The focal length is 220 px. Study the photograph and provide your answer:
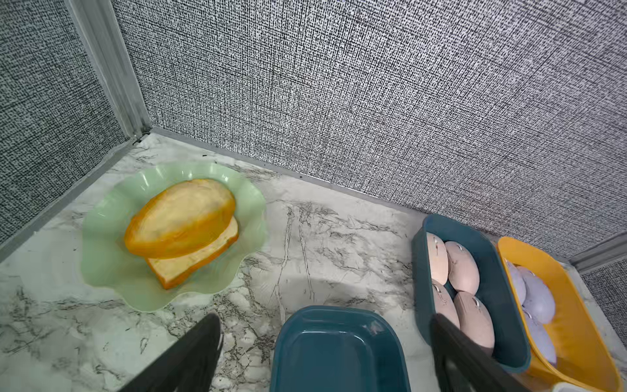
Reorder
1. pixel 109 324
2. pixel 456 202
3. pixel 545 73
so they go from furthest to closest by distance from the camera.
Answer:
1. pixel 456 202
2. pixel 545 73
3. pixel 109 324

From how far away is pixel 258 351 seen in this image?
0.952ft

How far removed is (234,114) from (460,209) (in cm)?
58.2

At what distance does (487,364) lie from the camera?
0.065m

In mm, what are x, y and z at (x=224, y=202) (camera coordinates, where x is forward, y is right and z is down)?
(335, -145, 4)

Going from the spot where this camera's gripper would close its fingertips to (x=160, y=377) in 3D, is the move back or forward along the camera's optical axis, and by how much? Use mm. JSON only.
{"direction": "back", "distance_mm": 32}

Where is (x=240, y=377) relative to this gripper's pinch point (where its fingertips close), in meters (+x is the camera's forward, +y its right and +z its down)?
(0.175, -0.098, 0.155)

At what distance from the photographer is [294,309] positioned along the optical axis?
332mm

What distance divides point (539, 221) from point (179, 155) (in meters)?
0.855

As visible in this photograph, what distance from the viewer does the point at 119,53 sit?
1.323 feet

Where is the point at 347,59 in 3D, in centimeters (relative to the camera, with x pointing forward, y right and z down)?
(37.7, 4.7, -22.5)

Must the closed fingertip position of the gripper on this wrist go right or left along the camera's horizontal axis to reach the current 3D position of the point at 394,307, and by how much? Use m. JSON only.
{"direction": "right", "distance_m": 0.128}

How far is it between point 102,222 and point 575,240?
0.997m

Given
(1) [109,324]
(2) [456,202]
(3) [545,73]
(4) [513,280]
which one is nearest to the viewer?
(1) [109,324]

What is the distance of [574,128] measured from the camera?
1.299 ft

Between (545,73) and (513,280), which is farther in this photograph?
(513,280)

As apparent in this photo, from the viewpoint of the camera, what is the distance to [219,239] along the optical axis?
33.7 centimetres

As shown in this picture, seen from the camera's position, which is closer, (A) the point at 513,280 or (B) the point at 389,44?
(B) the point at 389,44

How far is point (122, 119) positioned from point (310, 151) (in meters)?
0.411

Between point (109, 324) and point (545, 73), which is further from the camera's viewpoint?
point (545, 73)

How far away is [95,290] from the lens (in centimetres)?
28.5

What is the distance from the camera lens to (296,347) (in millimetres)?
300

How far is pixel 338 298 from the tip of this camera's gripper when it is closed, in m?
0.283

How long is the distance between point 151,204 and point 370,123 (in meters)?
0.392

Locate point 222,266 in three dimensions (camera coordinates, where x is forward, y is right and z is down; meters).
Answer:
(0.330, -0.146, 0.094)

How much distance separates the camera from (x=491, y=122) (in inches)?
16.20

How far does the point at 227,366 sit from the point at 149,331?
10.6 cm
